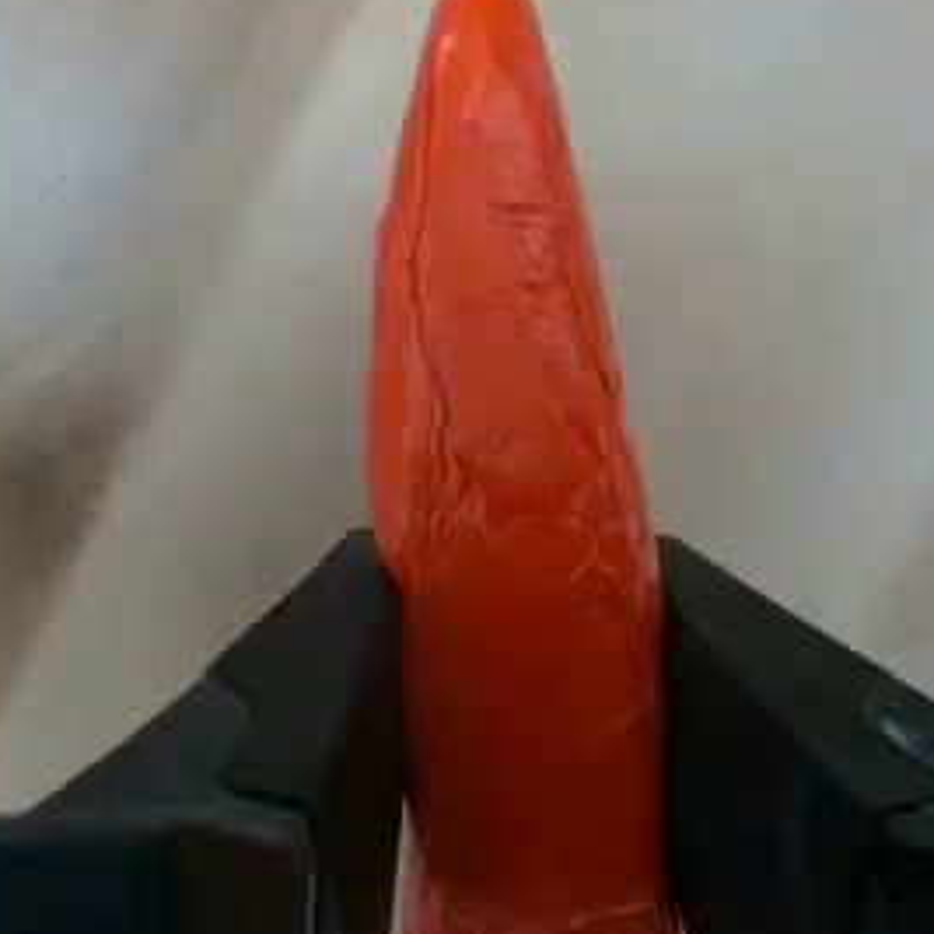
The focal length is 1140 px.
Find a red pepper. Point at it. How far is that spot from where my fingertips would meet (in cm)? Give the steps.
Where the fingertips would meet: pixel (518, 595), depth ≈ 11.0 cm
Red pepper: pixel (508, 484), depth ≈ 8.9 cm
Forward = object depth - fingertip depth = 8.9 - 11.0 = -2.1 cm
Right of the fingertips ≈ -0.3 cm
Down from the fingertips ≈ -1.2 cm
Total distance = √(forward² + right² + down²) = √((-2.1)² + (-0.3)² + (-1.2)²) = 2.4 cm
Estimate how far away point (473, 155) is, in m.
0.092
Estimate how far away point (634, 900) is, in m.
0.088
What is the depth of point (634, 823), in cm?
8.8
